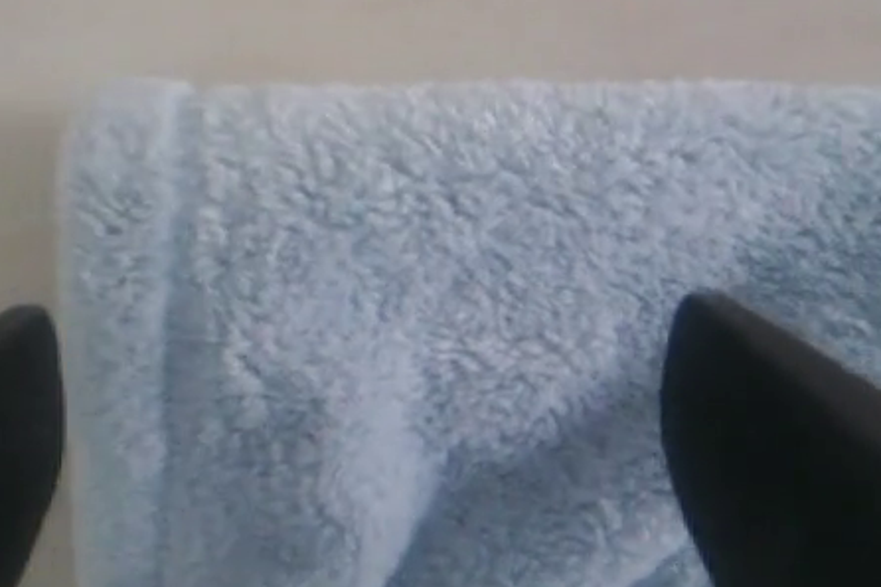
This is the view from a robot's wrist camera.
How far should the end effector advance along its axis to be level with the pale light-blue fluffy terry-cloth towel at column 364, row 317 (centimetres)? 4.0 centimetres.
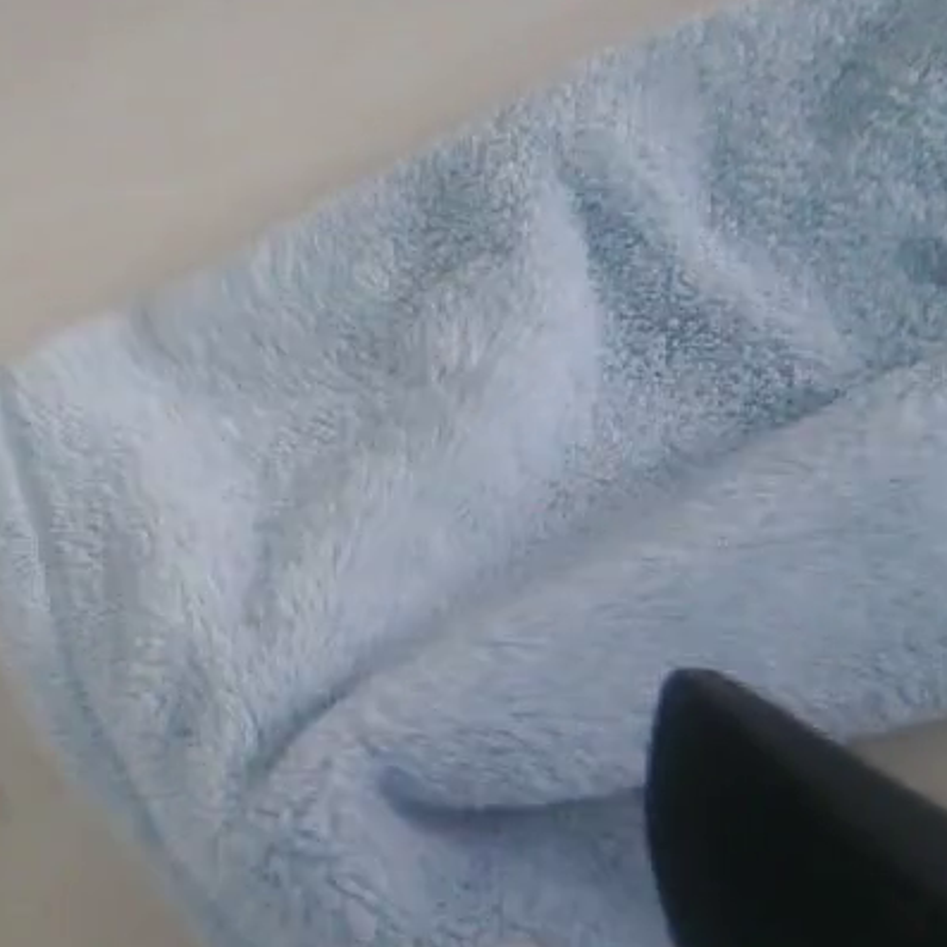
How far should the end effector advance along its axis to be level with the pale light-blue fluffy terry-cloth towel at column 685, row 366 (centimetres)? 16.0 centimetres.
